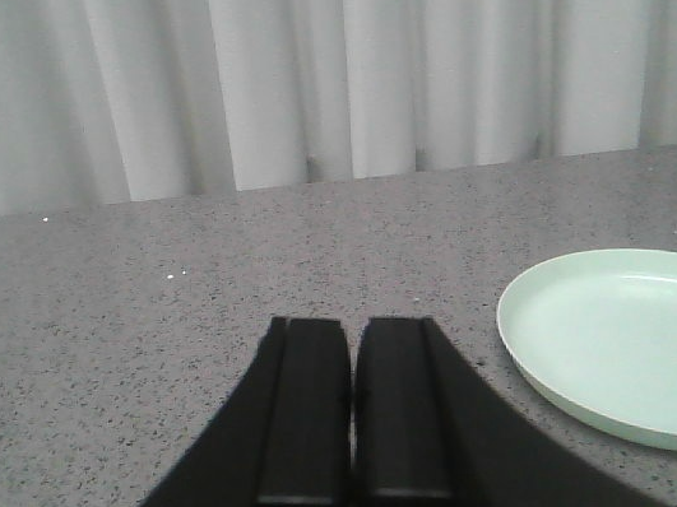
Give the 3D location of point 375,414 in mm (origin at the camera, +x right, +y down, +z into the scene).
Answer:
(5, 23, 90)

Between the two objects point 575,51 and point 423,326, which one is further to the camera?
point 575,51

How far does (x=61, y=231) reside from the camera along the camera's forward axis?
0.635 m

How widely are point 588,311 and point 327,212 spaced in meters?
0.276

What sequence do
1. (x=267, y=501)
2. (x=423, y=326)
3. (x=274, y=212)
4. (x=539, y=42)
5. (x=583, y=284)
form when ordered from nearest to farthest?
(x=267, y=501), (x=423, y=326), (x=583, y=284), (x=274, y=212), (x=539, y=42)

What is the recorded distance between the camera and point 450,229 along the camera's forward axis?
21.70 inches

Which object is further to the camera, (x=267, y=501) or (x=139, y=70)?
(x=139, y=70)

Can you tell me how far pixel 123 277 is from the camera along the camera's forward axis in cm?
53.6

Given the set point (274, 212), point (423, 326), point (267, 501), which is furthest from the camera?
point (274, 212)

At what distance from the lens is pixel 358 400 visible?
0.099m

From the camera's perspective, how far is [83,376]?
1.370ft

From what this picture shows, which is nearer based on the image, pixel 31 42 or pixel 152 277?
pixel 152 277

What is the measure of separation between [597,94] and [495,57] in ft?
0.406

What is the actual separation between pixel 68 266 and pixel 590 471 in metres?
0.560

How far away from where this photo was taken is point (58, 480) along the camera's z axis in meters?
0.339

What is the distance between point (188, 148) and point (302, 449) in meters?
0.658

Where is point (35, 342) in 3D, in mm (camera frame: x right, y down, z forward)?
(-216, 62, 459)

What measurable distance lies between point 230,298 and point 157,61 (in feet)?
0.979

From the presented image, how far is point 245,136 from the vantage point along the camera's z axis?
2.176ft

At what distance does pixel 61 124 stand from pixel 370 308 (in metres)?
0.441

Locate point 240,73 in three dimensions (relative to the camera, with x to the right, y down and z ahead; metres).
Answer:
(-0.100, -0.184, 0.631)

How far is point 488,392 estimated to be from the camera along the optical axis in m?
0.088

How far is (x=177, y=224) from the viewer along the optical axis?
2.044 feet
